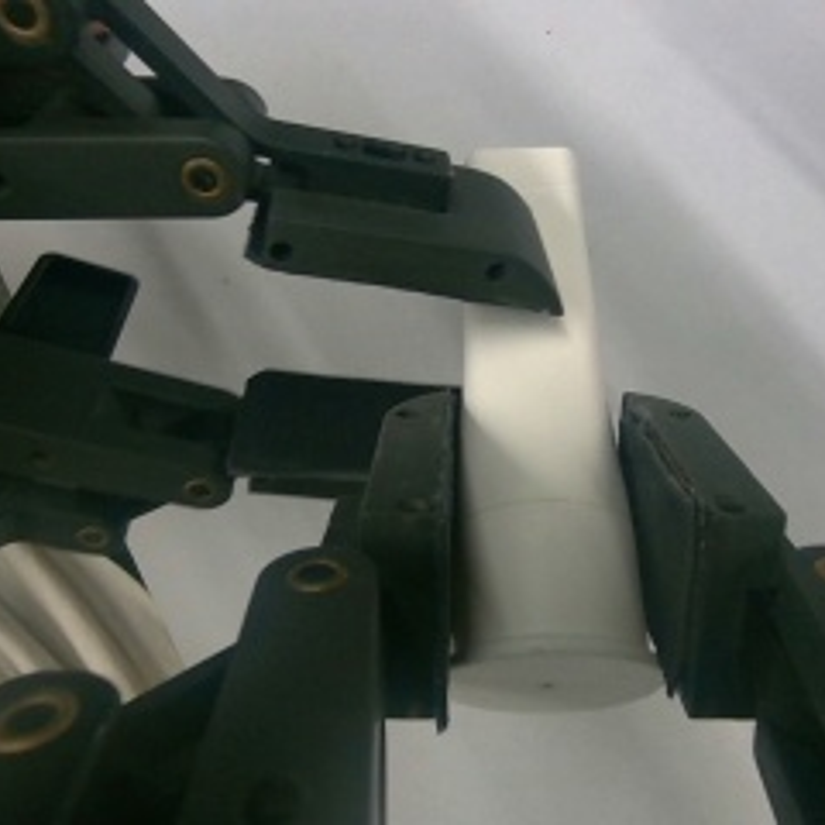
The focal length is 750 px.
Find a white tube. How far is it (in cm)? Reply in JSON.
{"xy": [555, 654], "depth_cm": 7.1}
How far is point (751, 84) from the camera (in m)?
0.172
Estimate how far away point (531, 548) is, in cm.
7.6
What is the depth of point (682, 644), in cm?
7.1
